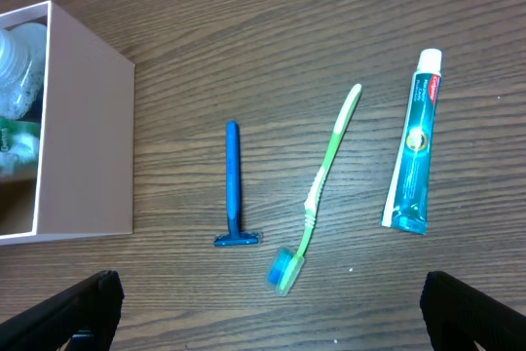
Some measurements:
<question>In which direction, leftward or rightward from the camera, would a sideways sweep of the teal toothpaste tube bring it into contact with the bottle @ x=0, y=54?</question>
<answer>Leftward.</answer>
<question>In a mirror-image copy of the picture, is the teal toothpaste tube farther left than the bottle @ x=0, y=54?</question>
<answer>Yes.</answer>
